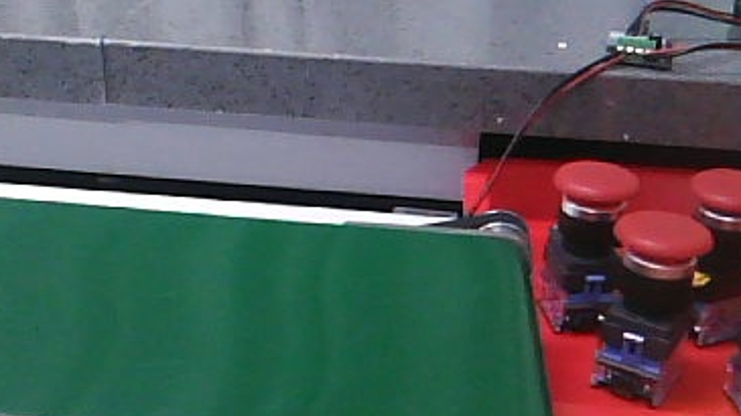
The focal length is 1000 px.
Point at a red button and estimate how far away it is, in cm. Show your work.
Location: (660, 238)
Edges: (618, 238), (711, 238)
Apparent size = 711 − 618 = 93 px
Physical size ≈ 3.5 cm
Distance = focal length × physical size ÷ apparent size = 1000 × 3.5 ÷ 93 = 37.6 cm
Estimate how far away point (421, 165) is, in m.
0.59
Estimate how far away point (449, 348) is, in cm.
34.2
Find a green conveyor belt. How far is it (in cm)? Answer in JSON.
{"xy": [128, 319], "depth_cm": 35.4}
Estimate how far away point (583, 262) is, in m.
0.46
